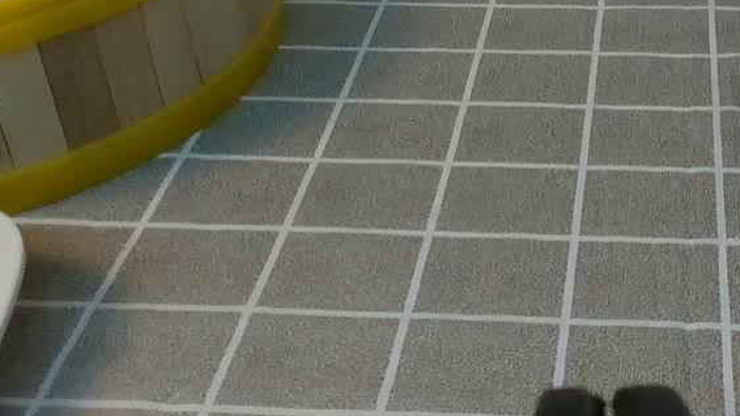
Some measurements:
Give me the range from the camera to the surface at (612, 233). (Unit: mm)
Looks like 373 millimeters.

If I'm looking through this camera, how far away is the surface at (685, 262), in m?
About 0.356 meters from the camera.

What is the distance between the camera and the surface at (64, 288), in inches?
It's about 15.2 inches away.

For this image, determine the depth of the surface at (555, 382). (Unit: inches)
That's 12.8 inches.

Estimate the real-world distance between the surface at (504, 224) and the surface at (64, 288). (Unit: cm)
Just about 13.6 centimeters.

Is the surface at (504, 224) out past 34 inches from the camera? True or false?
False.

